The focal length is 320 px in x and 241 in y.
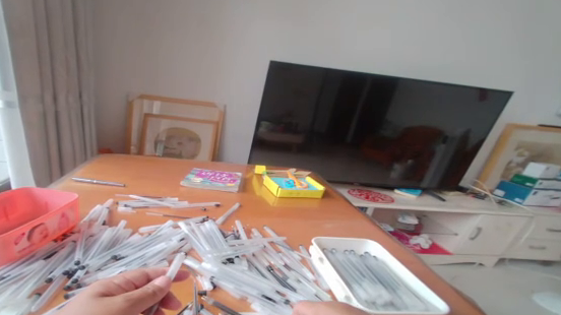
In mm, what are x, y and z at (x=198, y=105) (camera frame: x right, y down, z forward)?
(-458, -369, 1775)

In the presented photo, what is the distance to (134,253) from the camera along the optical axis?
18.12 inches

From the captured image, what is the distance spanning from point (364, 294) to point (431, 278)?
23.7 cm

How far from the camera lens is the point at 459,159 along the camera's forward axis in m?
3.064

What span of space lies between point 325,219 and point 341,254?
27.2 centimetres

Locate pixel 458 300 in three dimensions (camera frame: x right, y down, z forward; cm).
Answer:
(28.0, 30.5, 53.1)

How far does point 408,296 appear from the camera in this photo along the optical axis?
17.27 inches

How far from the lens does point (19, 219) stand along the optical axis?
1.777 feet

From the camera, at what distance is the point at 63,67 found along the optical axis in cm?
103.6

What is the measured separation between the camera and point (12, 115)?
0.962 metres

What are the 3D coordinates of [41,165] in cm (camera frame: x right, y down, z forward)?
(-84.0, 3.4, 102.9)

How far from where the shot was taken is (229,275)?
0.443 meters

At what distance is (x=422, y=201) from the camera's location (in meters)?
2.034

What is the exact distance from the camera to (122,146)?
5.808 feet
